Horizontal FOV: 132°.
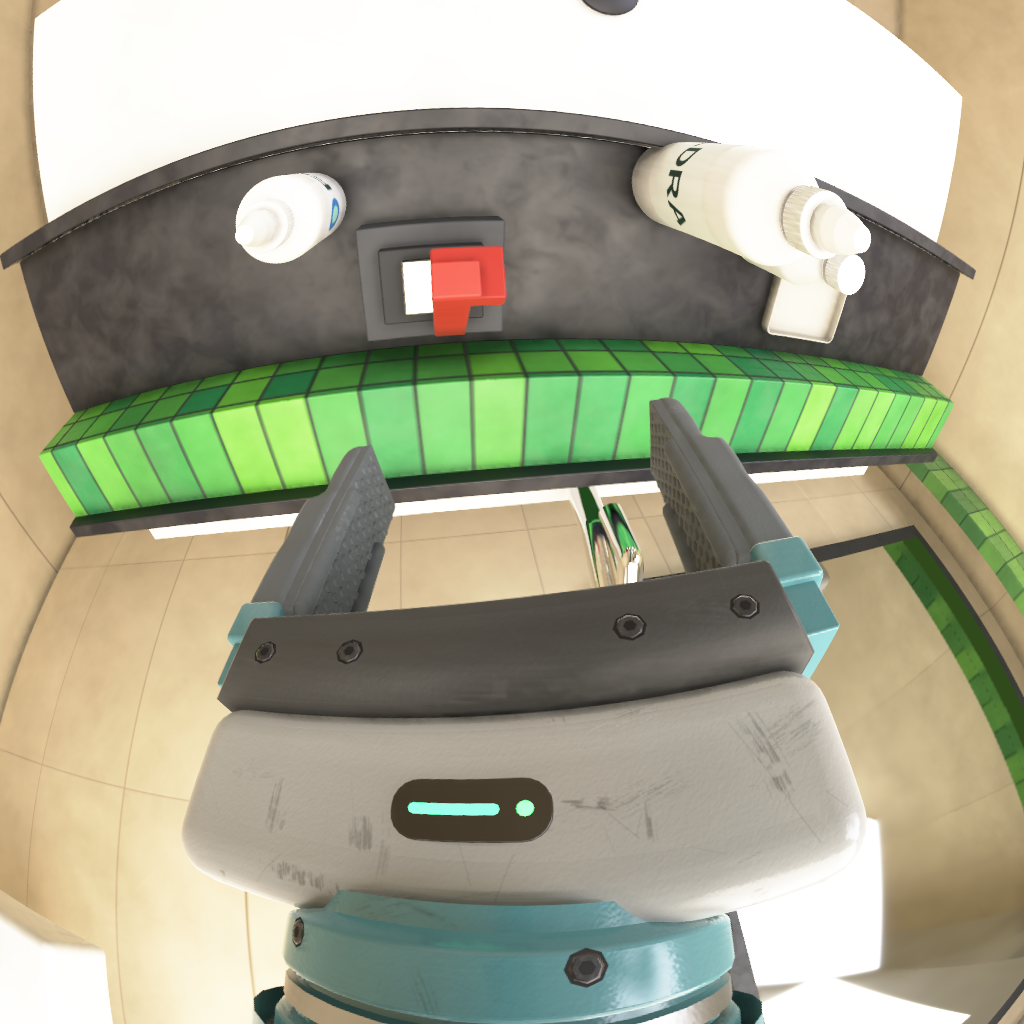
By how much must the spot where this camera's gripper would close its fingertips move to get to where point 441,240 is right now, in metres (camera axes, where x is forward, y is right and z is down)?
(0.180, -0.061, -0.214)

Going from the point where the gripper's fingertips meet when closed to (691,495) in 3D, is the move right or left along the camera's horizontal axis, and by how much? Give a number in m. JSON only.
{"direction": "right", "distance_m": 0.042}

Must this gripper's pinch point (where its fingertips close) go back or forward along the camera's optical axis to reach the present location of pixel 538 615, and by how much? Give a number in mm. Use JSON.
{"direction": "back", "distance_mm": 87}

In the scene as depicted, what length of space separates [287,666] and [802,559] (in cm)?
9.4

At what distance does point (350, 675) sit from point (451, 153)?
1.385 feet

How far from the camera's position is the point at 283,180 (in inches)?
8.52

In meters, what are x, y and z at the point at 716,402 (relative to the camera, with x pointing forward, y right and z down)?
(0.436, 0.220, -0.118)

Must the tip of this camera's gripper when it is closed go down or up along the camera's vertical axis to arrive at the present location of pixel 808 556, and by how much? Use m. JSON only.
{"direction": "down", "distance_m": 0.028}

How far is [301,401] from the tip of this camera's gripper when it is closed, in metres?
0.292

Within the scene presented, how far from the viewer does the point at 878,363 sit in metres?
0.528

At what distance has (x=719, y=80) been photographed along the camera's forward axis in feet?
0.980

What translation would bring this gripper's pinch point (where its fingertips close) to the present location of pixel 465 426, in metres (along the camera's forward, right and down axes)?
(0.260, -0.044, -0.061)

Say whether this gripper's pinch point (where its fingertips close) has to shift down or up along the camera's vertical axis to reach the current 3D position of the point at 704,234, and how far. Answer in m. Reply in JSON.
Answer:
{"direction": "up", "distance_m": 0.198}

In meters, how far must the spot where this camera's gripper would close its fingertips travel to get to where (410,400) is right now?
0.260

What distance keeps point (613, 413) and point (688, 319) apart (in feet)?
0.543

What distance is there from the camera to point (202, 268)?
0.322 meters

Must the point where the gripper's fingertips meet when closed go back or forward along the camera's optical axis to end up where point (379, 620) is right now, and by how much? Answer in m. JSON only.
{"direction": "back", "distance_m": 0.082}

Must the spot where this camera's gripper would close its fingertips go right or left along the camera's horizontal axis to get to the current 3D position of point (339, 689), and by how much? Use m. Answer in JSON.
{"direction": "left", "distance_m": 0.026}

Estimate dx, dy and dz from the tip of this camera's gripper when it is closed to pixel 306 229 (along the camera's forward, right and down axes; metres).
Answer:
(0.090, -0.142, -0.176)

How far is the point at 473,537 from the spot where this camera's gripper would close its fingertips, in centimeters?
88.9
